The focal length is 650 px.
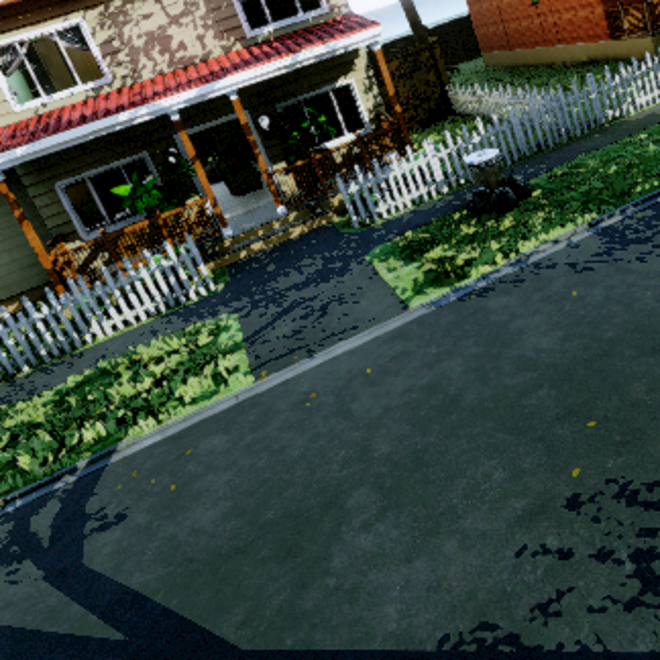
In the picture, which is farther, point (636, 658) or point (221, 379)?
point (221, 379)

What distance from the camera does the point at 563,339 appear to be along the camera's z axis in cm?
697

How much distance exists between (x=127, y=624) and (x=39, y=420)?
5.16 meters

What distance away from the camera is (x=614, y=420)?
219 inches

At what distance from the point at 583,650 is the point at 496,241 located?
22.3ft

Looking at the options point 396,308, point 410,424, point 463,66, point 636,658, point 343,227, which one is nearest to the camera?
point 636,658

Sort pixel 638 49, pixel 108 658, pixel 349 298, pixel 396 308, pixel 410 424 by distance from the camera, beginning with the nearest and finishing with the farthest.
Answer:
pixel 108 658, pixel 410 424, pixel 396 308, pixel 349 298, pixel 638 49

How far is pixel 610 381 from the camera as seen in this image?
602cm

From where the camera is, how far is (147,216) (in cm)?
1430

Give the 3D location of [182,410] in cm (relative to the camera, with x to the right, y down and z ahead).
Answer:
(-179, 94, 915)

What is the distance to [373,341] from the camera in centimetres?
884

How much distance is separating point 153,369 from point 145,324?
2457mm

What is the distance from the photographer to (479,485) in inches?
222

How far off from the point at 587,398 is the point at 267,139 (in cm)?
1154

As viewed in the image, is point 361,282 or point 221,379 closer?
point 221,379

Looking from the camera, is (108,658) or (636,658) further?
(108,658)

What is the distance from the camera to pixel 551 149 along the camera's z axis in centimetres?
1308

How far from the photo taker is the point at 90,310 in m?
13.8

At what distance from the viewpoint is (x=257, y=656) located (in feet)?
17.1

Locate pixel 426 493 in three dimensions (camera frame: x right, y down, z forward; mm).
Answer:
(879, 1372, 5853)

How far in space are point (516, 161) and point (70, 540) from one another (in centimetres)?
1019

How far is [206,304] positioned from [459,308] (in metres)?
5.39

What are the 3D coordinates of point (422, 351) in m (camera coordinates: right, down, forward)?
(1.17, 0.23, 8.03)
